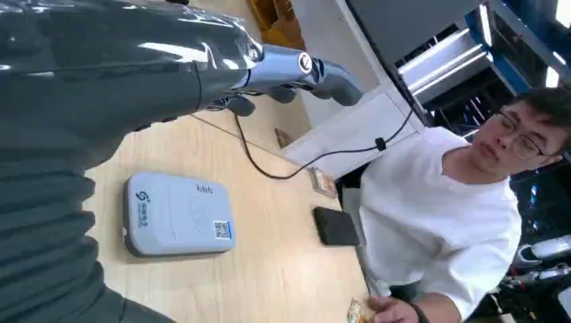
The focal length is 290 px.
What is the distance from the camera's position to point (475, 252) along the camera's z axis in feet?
2.00

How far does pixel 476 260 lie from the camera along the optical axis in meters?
0.60

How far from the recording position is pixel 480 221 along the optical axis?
62.9cm

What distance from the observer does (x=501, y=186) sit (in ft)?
2.05

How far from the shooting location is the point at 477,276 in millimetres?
596

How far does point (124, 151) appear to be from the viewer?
30.2cm

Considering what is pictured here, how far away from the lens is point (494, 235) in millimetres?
616

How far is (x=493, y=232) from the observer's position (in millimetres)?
618

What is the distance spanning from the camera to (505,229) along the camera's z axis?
24.18 inches
